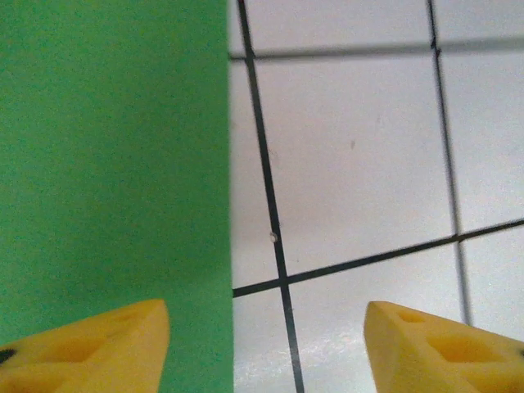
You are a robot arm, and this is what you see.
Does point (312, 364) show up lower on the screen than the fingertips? Yes
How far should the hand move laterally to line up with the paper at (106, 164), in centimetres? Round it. Left by 6 cm
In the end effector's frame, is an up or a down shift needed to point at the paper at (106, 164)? Up
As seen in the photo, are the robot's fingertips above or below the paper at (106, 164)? Below
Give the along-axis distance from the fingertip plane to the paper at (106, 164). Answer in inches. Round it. 2 in
